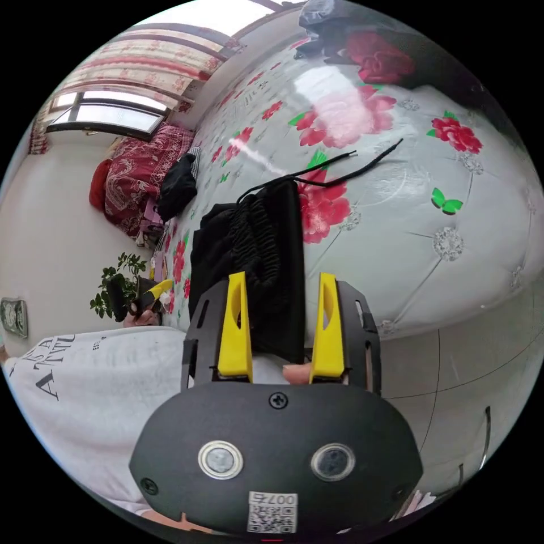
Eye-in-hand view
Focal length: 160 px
- Locate the leafy potted plant and estimate the distance from the camera (centimeters). Format: JSON
- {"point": [130, 287], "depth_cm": 70.0}
